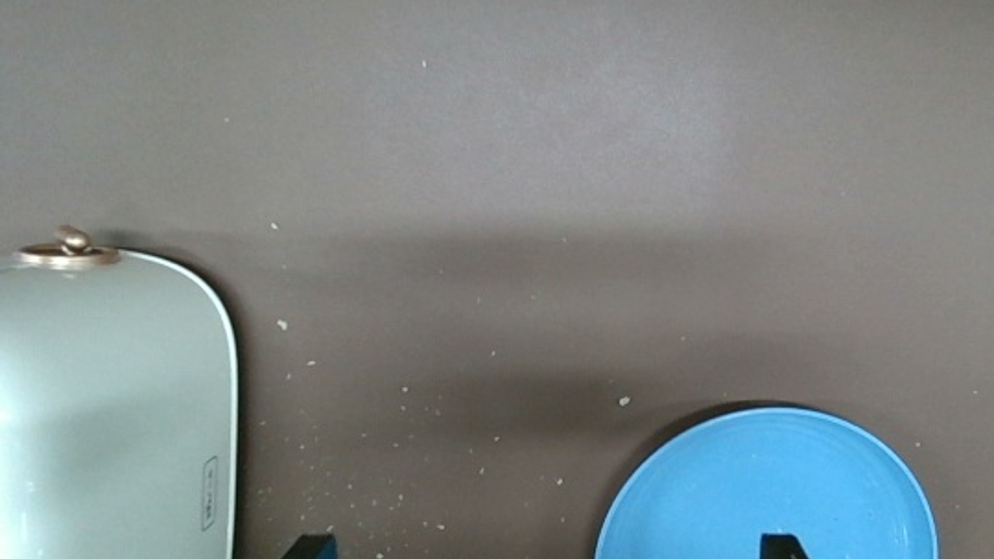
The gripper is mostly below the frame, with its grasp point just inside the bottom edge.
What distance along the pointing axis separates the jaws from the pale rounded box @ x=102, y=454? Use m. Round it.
Approx. 0.11 meters.

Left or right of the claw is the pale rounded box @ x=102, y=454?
That's left.

